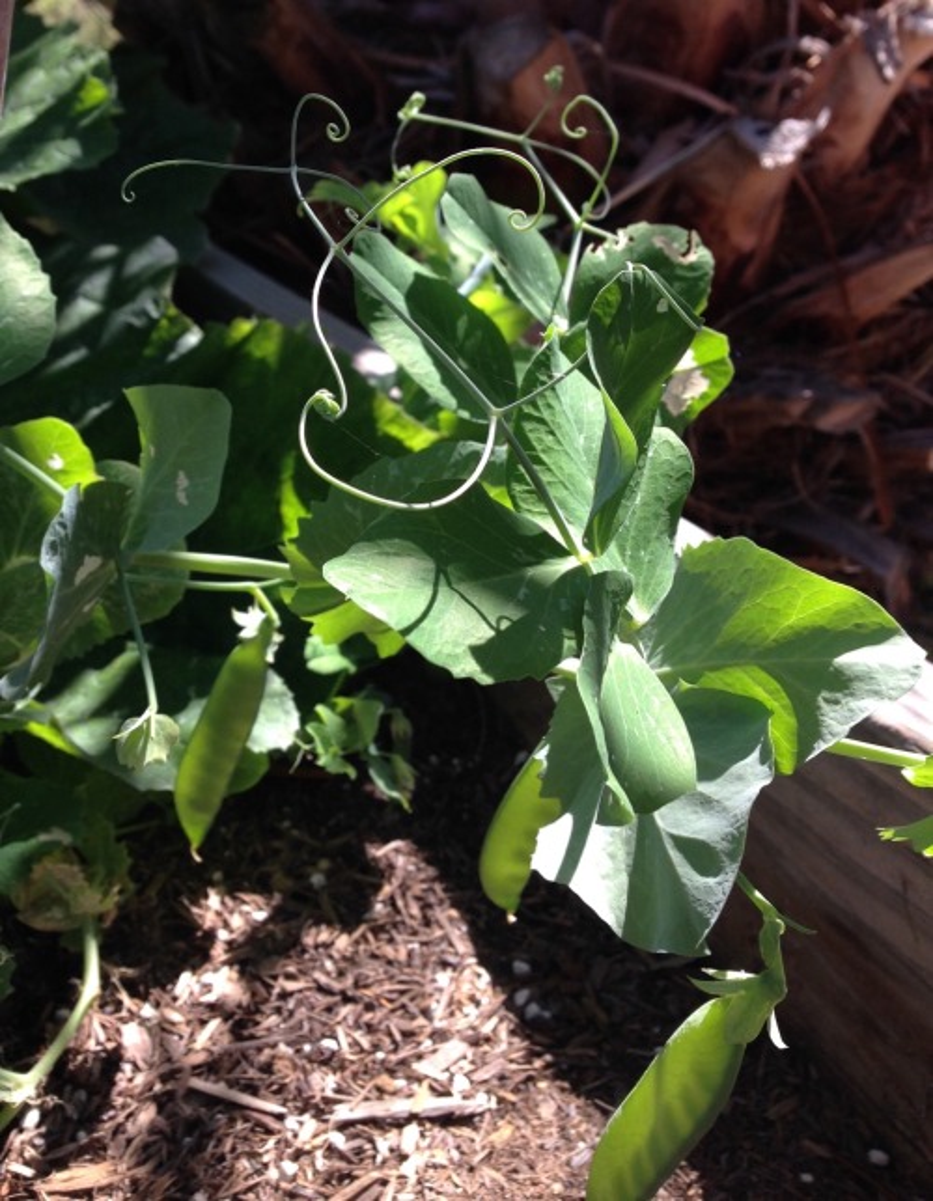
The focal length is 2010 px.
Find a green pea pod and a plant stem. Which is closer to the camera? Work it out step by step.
Green pea pod: pixel (222, 733), depth ≈ 59.3 cm
Plant stem: pixel (139, 644), depth ≈ 52.2 cm
Compare the depths: 52.2 < 59.3
Closer to the camera: plant stem
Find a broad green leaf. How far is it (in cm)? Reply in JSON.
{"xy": [780, 644], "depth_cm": 48.0}
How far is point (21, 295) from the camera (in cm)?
59.8
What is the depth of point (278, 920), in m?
0.64
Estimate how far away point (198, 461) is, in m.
0.55
